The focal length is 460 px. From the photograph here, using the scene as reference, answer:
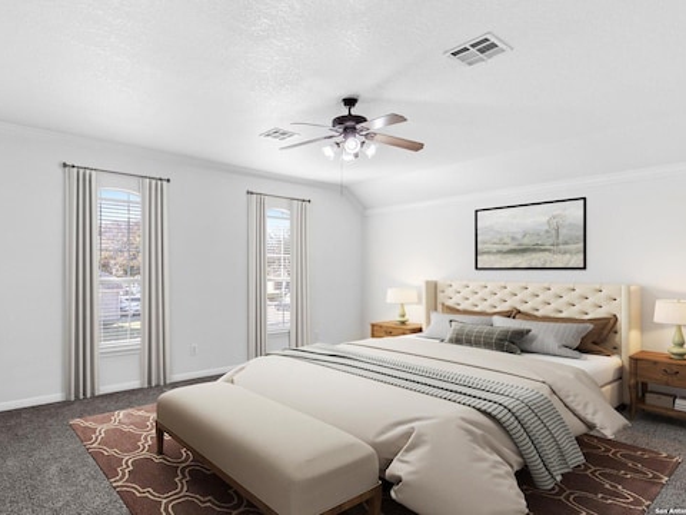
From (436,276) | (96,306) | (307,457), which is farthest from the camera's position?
(436,276)

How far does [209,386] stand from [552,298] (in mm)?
3777

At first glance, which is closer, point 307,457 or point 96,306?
point 307,457

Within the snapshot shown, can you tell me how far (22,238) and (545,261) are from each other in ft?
17.8

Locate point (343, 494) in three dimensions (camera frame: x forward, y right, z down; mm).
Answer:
(2183, -2, 1120)

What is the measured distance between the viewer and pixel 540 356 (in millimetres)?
4432

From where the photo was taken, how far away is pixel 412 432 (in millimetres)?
2467

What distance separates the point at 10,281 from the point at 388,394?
3.57m

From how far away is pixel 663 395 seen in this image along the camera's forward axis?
4.25 meters

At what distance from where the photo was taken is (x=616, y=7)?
2385 mm

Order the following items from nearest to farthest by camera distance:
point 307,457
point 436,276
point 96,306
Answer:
point 307,457
point 96,306
point 436,276

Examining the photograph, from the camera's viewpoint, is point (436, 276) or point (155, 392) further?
point (436, 276)

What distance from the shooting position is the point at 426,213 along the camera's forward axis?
6.52m

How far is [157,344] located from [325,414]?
2.83 meters

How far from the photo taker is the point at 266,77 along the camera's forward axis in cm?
306

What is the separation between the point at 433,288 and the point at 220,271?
2788 mm

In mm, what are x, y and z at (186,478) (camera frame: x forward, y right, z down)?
(2863, -1006, 1416)

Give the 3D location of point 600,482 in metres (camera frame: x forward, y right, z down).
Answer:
(3.02, 1.59, 1.40)

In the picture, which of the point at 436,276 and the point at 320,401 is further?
the point at 436,276

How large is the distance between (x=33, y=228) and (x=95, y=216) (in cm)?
56

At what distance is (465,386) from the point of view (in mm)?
3076

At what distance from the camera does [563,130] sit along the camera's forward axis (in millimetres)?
4370

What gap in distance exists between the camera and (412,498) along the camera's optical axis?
2.27 m
